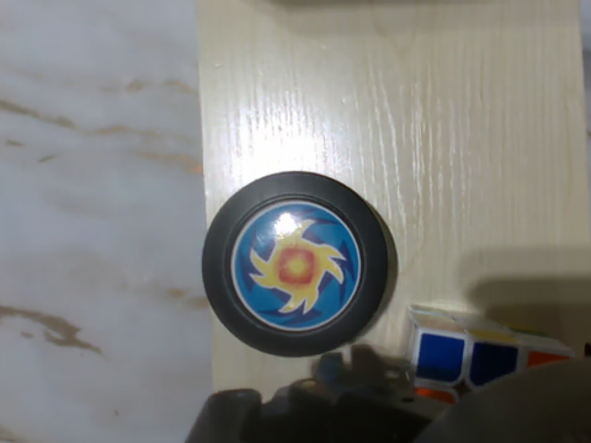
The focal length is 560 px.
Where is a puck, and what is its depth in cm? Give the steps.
Location: (297, 250)
Edges: (202, 264), (388, 264)
Size in pixels = 388 - 202 = 186 px
Real size ~ 7.3 cm
Distance from the camera = focal length * real size / size in pixels = 560 * 7.3 / 186 = 22.0 cm
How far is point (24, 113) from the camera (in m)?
0.377
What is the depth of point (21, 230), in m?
0.377
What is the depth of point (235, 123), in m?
0.244
